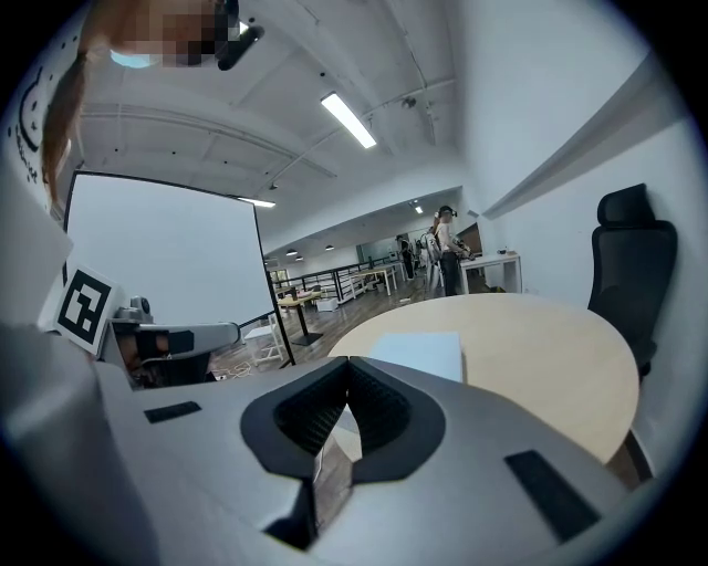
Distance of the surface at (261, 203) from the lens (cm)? ~337.6cm
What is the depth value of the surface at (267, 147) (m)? ~2.307m
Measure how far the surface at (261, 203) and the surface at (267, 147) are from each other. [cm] ~134.4cm
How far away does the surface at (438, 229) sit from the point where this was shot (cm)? ~215.5cm
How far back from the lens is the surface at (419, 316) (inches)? ~29.6in
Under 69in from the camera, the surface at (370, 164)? No
